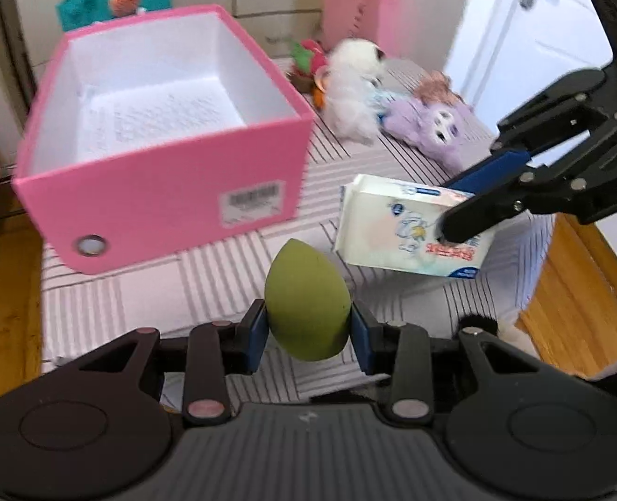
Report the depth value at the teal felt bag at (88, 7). 56.4 cm from the camera.
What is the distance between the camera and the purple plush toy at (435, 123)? Roughly 37.4 cm from the viewpoint.
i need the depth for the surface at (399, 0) Depth: 71.1 cm.
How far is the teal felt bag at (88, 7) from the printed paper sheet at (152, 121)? It's about 59.7 cm.
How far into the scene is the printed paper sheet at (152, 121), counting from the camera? Estimated at 36.2 cm.
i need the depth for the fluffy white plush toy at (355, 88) 34.8 cm.
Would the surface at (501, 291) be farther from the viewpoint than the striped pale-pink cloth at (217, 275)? yes
